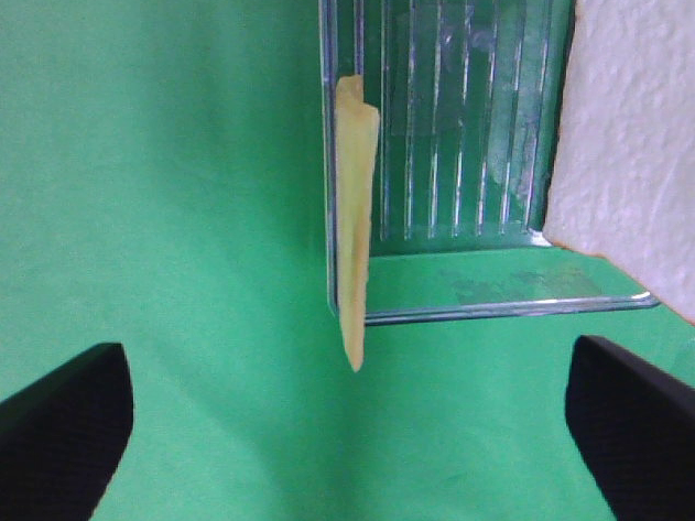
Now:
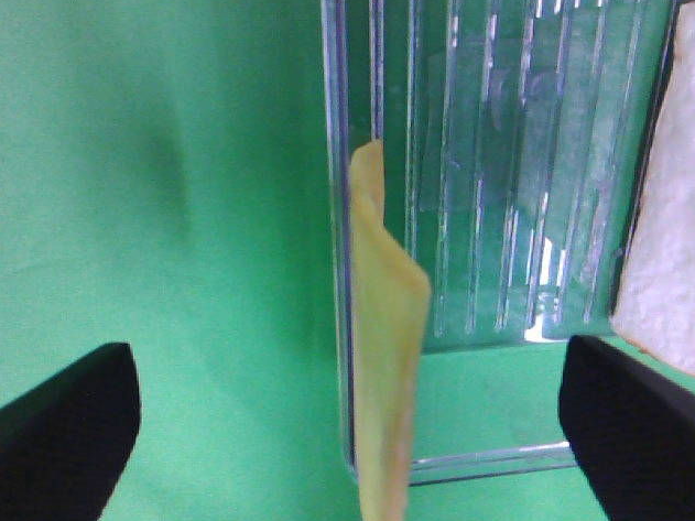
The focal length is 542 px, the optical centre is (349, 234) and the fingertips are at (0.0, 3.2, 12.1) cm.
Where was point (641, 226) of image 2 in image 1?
[560, 149]
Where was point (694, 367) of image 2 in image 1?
[595, 249]
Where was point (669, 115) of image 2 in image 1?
[574, 61]
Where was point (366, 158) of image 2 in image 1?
[349, 81]
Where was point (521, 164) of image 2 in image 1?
[468, 100]
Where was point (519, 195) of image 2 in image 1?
[467, 124]
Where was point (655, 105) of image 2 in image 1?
[566, 57]
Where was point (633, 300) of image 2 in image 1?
[556, 209]
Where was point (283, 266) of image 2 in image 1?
[287, 176]
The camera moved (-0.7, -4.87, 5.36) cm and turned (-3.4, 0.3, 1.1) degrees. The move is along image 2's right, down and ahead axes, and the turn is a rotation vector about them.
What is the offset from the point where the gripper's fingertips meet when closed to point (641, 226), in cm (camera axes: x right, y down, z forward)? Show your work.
Same point in image 1: (560, 149)
Lens distortion: small
With the camera's turn undone = (560, 149) rotated by (3.4, -0.3, -1.1) degrees = (557, 112)
Disparity in y = 112 - 226 = -114 px
Pixels from centre = 112 - 234 = -122 px
Depth = (focal length * move down - pixels from centre * move ahead) / disparity = (542 * (-4.87) - (-122) * 5.36) / (-114) = (-2639.54 - (-653.92)) / (-114) = -1985.62 / (-114) = 17.4 cm
Right of the camera = (x - centre x) * depth / focal length = (641 - 349) * 17.4 / 542 = 9.4 cm
Down from the camera = (y - centre y) * depth / focal length = (226 - 234) * 17.4 / 542 = -0.3 cm
Offset = (right, down, depth) - fingertips = (9.4, -0.3, 17.4) - (0.0, 3.2, 12.1) = (9.4, -3.5, 5.3) cm
Between the fingers? no
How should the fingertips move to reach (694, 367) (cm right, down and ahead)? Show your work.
Same point in image 1: (595, 249)
Lens distortion: small
With the camera's turn undone = (595, 249) rotated by (3.4, -0.3, -1.1) degrees = (592, 212)
Disparity in y = 212 - 367 = -155 px
Pixels from centre = 212 - 234 = -22 px
Depth = (focal length * move down - pixels from centre * move ahead) / disparity = (542 * (-4.87) - (-22) * 5.36) / (-155) = (-2639.54 - (-117.92)) / (-155) = -2521.62 / (-155) = 16.3 cm
Right of the camera = (x - centre x) * depth / focal length = (694 - 349) * 16.3 / 542 = 10.4 cm
Down from the camera = (y - centre y) * depth / focal length = (367 - 234) * 16.3 / 542 = 4.0 cm
Offset = (right, down, depth) - fingertips = (10.4, 4.0, 16.3) - (0.0, 3.2, 12.1) = (10.4, 0.8, 4.2) cm
Between the fingers? no
